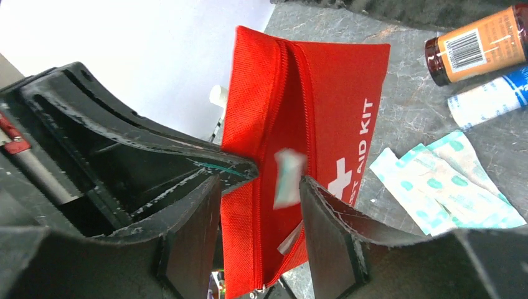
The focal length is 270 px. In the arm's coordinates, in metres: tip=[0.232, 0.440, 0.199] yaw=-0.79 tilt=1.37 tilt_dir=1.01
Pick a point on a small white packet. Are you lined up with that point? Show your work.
Small white packet: pixel (290, 160)
Spot straight below the gripper: (400, 213)
Error right in the image ~ -0.001 m
Error up in the image ~ 0.018 m
Image right, in the arm's axes = (cos(yaw), sin(yaw)) = (cos(-0.79), sin(-0.79)) = (0.704, -0.710)
Image up, in the arm's axes = (-sin(yaw), cos(yaw)) = (0.710, 0.704)
Move = error right * image right + error up * image up = -0.001 * (0.704, -0.710) + 0.018 * (0.710, 0.704) = (0.012, 0.013) m
New position = tip + move = (0.232, 0.440) + (0.012, 0.013) = (0.244, 0.453) m
Distance to move = sqrt(0.012**2 + 0.013**2) = 0.018 m
Lined up (within 0.02 m)? 0.018 < 0.02, so yes
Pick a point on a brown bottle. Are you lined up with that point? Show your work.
Brown bottle: pixel (484, 47)
Spot straight below the gripper: (400, 213)
Error right in the image ~ 0.103 m
Error up in the image ~ 0.110 m
Image right, in the arm's axes = (cos(yaw), sin(yaw)) = (cos(-0.79), sin(-0.79)) = (0.704, -0.710)
Image up, in the arm's axes = (-sin(yaw), cos(yaw)) = (0.710, 0.704)
Move = error right * image right + error up * image up = 0.103 * (0.704, -0.710) + 0.110 * (0.710, 0.704) = (0.151, 0.004) m
New position = tip + move = (0.232, 0.440) + (0.151, 0.004) = (0.383, 0.444) m
Distance to move = sqrt(0.151**2 + 0.004**2) = 0.151 m
Lined up (within 0.02 m)? 0.151 >= 0.02, so no
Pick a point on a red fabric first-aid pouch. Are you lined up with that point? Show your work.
Red fabric first-aid pouch: pixel (305, 86)
Spot straight below the gripper: (400, 213)
Error right in the image ~ 0.032 m (measured in the arm's xy plane; from this camera angle, the point appears left of the landing spot)
Error up in the image ~ 0.048 m
Image right, in the arm's axes = (cos(yaw), sin(yaw)) = (cos(-0.79), sin(-0.79)) = (0.704, -0.710)
Image up, in the arm's axes = (-sin(yaw), cos(yaw)) = (0.710, 0.704)
Move = error right * image right + error up * image up = 0.032 * (0.704, -0.710) + 0.048 * (0.710, 0.704) = (0.057, 0.011) m
New position = tip + move = (0.232, 0.440) + (0.057, 0.011) = (0.289, 0.451) m
Distance to move = sqrt(0.057**2 + 0.011**2) = 0.058 m
Lined up (within 0.02 m)? 0.058 >= 0.02, so no
